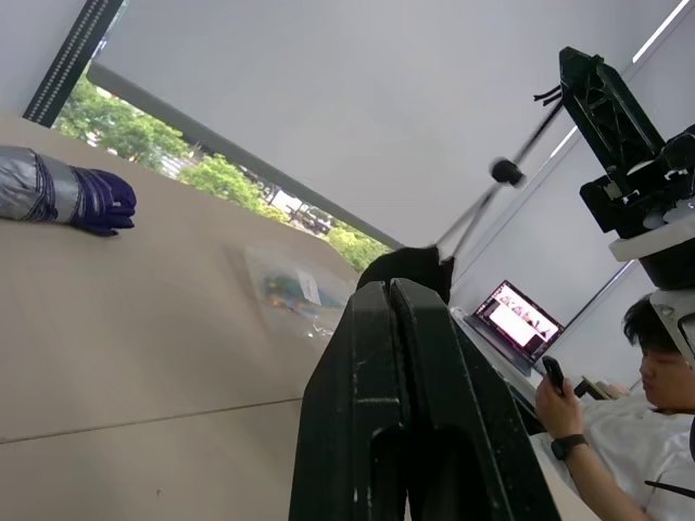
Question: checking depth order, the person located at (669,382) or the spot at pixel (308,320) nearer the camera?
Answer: the spot at pixel (308,320)

